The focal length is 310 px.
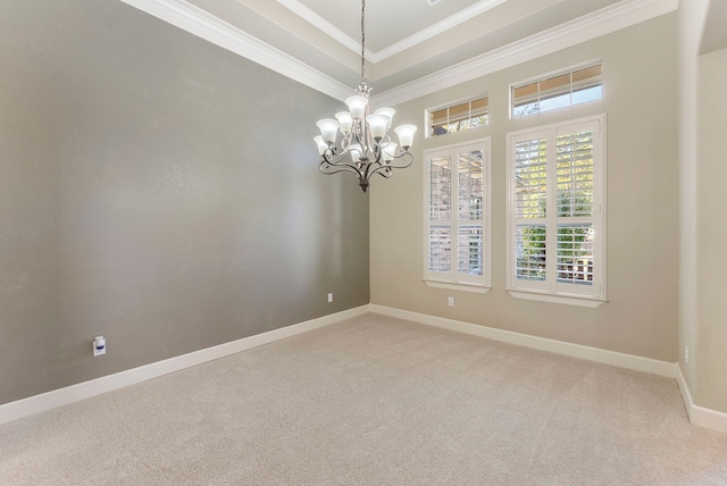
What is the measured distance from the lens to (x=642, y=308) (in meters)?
2.85

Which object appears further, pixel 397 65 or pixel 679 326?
pixel 397 65

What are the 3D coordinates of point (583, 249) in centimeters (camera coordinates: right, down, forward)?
(221, 6, 309)

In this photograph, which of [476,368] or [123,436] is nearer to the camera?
[123,436]

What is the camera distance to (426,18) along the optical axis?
3447 mm

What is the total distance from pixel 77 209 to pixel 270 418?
2184 mm

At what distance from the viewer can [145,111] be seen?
2725mm

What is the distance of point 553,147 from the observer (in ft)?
10.6

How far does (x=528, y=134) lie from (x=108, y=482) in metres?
4.39

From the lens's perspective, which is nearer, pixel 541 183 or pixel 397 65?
pixel 541 183

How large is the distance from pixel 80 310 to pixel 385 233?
11.8ft

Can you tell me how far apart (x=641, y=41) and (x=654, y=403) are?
3.11 m

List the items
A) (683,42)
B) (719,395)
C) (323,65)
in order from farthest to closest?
(323,65)
(683,42)
(719,395)

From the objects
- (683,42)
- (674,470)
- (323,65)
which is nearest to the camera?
(674,470)

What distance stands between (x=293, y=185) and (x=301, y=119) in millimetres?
864

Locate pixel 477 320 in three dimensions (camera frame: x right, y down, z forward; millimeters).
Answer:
(1442, 983, 3893)

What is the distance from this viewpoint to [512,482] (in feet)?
5.23

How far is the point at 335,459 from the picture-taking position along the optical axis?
1766 millimetres

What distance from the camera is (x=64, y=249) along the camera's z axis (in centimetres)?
235

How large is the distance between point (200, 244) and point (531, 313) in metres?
3.63

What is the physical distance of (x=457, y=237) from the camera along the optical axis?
4039 millimetres

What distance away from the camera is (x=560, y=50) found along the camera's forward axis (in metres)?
3.24

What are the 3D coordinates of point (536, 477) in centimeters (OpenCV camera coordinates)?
(91, 123, 162)
